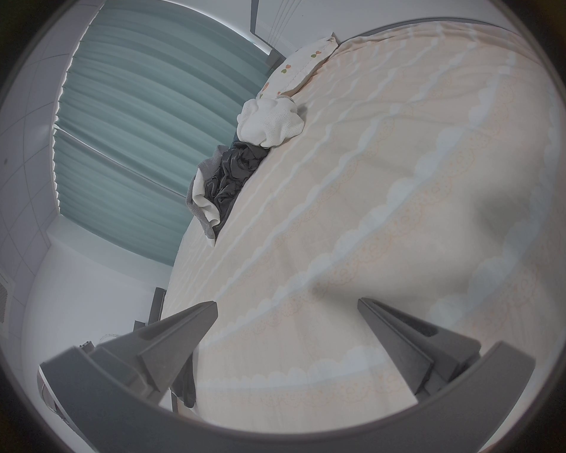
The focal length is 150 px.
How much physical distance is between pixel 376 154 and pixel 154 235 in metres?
2.744

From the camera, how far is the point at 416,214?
0.081m

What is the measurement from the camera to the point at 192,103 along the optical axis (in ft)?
3.418

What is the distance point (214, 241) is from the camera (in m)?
0.409

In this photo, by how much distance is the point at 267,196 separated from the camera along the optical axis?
27.0cm

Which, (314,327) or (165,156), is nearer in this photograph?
(314,327)

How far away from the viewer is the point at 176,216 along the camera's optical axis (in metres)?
1.830

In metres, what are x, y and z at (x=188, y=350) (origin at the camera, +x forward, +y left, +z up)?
(0.057, 0.048, -0.063)

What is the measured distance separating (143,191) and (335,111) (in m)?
2.220

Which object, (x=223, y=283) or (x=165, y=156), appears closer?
(x=223, y=283)

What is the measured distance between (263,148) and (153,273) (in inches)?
118.13

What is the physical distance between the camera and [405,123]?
10.5 centimetres

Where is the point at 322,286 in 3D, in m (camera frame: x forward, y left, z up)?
(0.118, -0.032, -0.049)

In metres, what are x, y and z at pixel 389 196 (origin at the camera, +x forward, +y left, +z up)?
(0.101, -0.081, 0.023)

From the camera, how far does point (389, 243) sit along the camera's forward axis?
90mm

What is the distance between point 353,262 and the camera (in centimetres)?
10.6

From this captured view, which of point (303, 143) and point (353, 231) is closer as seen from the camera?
point (353, 231)

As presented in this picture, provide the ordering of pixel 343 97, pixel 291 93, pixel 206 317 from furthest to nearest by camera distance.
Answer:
pixel 291 93
pixel 343 97
pixel 206 317

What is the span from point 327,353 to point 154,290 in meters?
3.062

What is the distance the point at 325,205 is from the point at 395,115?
12.7cm

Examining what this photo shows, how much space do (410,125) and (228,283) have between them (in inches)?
12.78

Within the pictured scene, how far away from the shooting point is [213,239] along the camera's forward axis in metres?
0.408

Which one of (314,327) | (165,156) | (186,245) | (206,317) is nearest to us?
(206,317)
